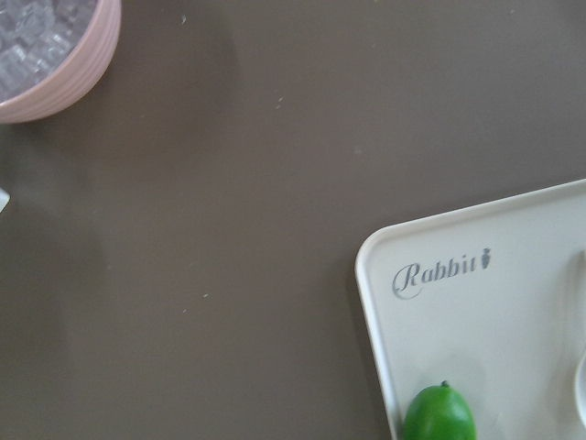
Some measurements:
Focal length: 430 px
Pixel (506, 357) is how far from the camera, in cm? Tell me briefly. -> The distance between the lens and pixel (506, 357) is 35.5 cm.
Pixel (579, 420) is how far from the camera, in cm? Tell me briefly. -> The distance between the lens and pixel (579, 420) is 34.7 cm.
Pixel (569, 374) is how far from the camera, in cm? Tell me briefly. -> The distance between the lens and pixel (569, 374) is 35.2 cm.
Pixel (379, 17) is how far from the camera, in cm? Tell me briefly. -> The distance between the lens and pixel (379, 17) is 39.6 cm.
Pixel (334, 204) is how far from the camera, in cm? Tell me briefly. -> The distance between the lens and pixel (334, 204) is 37.7 cm.
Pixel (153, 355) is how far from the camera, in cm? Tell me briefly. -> The distance between the lens and pixel (153, 355) is 36.9 cm.
